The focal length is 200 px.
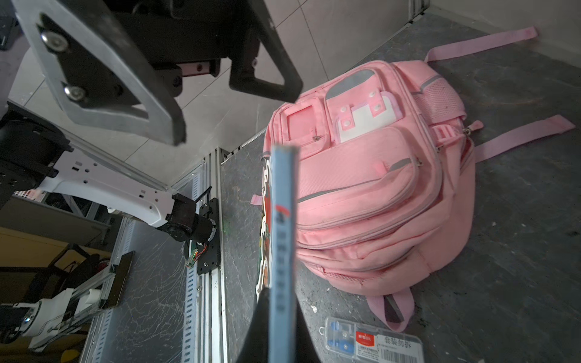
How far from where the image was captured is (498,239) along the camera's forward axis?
26.7cm

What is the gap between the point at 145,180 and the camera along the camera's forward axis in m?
0.784

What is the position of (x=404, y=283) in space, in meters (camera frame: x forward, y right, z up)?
(0.263, 0.163, -0.124)

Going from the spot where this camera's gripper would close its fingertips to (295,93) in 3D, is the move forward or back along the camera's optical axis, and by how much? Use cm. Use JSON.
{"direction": "forward", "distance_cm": 5.3}

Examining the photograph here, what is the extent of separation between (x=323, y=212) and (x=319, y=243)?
47mm

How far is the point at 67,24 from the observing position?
0.080m

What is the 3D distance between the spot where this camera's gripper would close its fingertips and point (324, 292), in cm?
29.7

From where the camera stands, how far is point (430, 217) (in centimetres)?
25.5

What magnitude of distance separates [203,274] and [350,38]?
73.4cm

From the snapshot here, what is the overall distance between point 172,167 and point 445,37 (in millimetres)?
885

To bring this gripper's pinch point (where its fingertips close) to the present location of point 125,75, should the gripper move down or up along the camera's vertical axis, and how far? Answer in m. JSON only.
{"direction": "up", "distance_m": 0.090}

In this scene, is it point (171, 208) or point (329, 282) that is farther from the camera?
point (171, 208)

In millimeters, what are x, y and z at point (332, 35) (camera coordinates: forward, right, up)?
(581, 153, 389)

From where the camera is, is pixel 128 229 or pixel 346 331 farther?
pixel 128 229

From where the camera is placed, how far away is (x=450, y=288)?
0.271 metres

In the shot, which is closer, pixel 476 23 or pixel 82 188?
pixel 82 188

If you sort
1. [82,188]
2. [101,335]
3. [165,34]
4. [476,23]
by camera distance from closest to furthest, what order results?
[165,34] → [82,188] → [476,23] → [101,335]

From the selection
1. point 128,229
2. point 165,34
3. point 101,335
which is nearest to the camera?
point 165,34

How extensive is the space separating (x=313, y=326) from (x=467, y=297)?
0.710 feet

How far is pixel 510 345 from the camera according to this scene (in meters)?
0.226

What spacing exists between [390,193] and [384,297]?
0.142 m

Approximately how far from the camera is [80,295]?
0.777 metres

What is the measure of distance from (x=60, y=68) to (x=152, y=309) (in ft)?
2.122

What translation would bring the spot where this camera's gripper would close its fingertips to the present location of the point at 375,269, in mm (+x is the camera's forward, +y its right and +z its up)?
(174, 128, -59)

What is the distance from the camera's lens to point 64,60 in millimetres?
90

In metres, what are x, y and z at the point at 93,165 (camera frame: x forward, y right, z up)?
(0.369, -0.334, 0.027)

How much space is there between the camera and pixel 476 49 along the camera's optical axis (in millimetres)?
399
